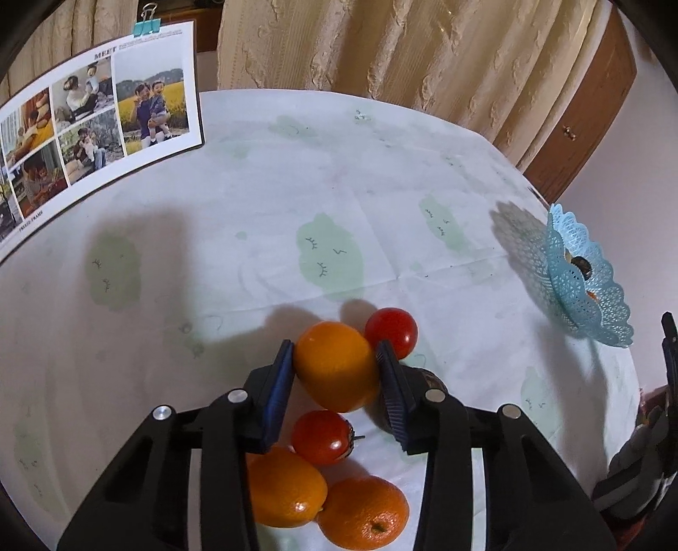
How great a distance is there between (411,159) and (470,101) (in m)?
0.591

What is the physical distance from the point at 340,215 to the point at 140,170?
197mm

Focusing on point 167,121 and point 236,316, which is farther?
point 167,121

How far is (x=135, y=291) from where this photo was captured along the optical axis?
12.5 centimetres

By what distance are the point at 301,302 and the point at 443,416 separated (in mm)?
105

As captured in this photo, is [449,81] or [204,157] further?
[449,81]

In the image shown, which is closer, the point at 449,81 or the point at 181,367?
the point at 181,367

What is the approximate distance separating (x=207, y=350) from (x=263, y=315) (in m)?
0.037

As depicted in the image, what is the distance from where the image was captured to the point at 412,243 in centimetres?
20.1

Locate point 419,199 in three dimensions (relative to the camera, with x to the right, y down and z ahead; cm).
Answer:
(8.2, -7.9, 24.0)

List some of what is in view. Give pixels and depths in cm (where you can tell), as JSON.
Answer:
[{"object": "dark brown fruit", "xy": [432, 377]}, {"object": "teal binder clip", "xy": [147, 26]}, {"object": "white cloth", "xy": [263, 203], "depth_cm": 18.6}]

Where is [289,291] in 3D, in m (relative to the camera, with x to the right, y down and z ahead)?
(-0.028, 0.007, 0.152)

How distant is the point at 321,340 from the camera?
0.107 metres

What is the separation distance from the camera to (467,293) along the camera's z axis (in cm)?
18.7

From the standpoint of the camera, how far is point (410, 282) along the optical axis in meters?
0.179

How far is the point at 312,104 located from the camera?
0.292 m

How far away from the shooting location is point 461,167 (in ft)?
1.055

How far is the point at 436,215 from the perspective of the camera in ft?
0.761
